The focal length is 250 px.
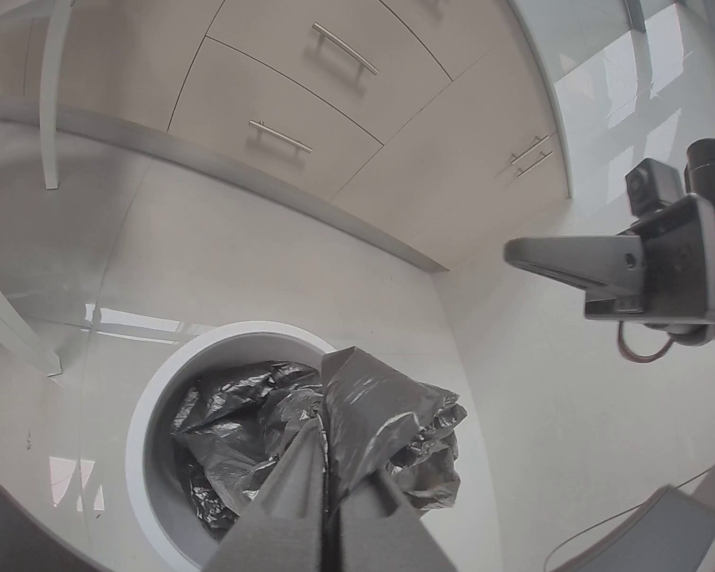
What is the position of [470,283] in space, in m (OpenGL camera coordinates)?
(0.545, 0.013, -1.140)

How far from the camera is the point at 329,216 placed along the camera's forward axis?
0.808m

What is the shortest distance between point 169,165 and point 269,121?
0.296 metres

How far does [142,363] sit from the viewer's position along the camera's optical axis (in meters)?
0.283

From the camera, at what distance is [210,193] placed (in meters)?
0.539

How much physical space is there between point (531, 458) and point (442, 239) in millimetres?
964

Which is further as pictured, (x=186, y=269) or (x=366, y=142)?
(x=366, y=142)

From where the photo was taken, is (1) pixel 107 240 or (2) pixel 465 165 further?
(2) pixel 465 165

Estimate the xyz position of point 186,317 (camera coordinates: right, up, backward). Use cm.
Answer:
(-30.3, -5.5, -37.3)

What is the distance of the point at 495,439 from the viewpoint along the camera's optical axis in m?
0.875

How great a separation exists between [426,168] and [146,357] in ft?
2.538

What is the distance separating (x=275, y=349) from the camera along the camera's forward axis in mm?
238

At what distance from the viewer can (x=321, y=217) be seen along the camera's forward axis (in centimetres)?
80.8

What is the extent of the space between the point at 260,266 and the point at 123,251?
298 mm

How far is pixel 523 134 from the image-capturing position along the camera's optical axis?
58.0 cm

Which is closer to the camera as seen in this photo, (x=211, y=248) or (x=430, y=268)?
(x=211, y=248)

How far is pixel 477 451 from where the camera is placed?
0.844m

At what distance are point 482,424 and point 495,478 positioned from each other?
0.252m

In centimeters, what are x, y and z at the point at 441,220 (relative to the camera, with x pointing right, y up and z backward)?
(30.3, 23.4, -86.4)

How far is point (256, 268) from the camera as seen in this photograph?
53.9cm

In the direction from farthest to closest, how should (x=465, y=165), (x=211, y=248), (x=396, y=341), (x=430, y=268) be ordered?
(x=430, y=268) → (x=396, y=341) → (x=465, y=165) → (x=211, y=248)

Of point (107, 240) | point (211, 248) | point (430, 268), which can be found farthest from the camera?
point (430, 268)

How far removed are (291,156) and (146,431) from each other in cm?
59.3
